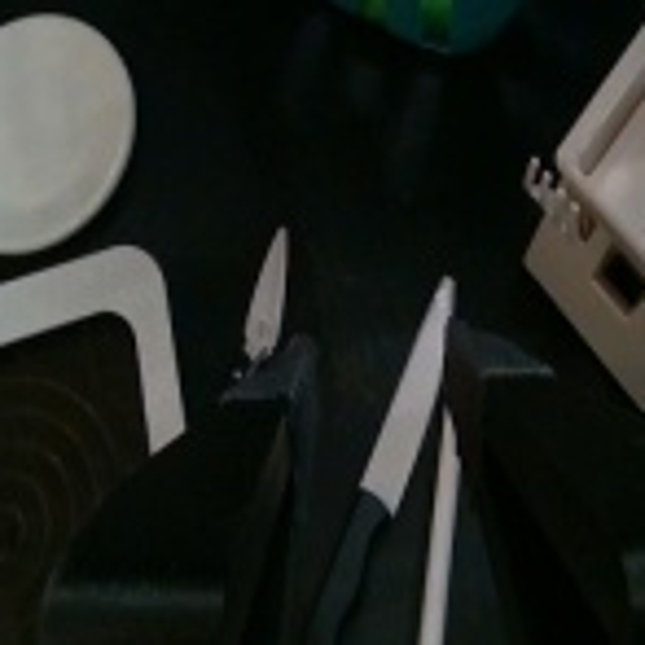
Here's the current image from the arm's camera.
lens-to-point x=493, y=111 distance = 13.0 inches.
point x=116, y=19 vs point x=489, y=296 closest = Point x=489, y=296.
direct distance point x=489, y=296–point x=493, y=111 = 2.9 inches.
depth of point x=348, y=164 = 12.7 inches.
3D distance between point x=348, y=164 and point x=190, y=300 = 3.4 inches.
